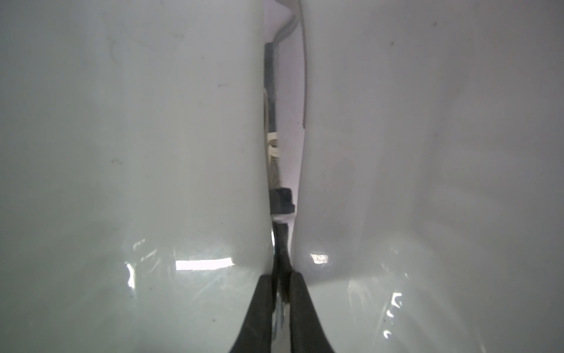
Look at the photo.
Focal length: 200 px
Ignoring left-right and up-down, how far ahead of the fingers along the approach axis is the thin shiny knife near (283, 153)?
about 1.2 centimetres
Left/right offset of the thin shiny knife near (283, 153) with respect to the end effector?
right: 0.3 centimetres
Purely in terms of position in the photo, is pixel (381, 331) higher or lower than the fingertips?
lower
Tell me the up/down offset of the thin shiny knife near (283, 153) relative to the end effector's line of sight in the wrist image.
up: 5.8 centimetres
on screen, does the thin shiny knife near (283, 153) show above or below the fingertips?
above
